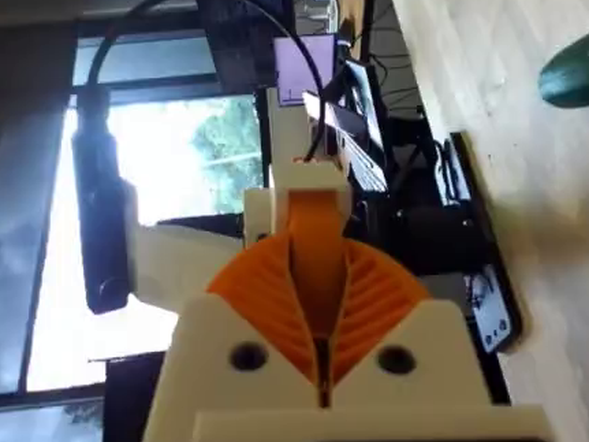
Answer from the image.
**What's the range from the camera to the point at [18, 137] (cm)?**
284.3 cm.

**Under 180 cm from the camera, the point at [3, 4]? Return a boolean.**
False

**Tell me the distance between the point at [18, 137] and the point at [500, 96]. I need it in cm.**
301.9 cm.

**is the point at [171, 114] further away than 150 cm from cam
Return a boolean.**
True

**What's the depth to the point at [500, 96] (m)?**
0.381 m.

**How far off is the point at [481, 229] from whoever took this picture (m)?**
0.427 m.

